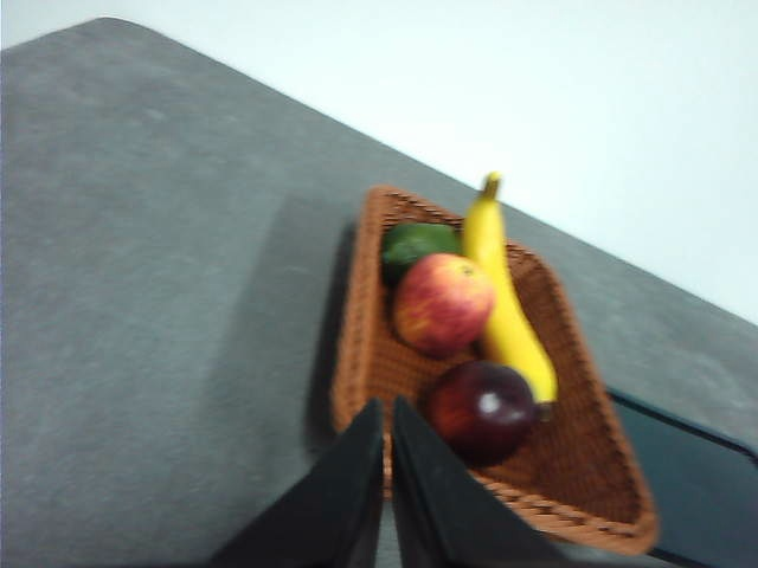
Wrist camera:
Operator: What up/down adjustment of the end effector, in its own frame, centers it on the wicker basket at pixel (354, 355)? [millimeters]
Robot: down: 63
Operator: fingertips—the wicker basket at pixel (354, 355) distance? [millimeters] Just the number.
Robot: 160
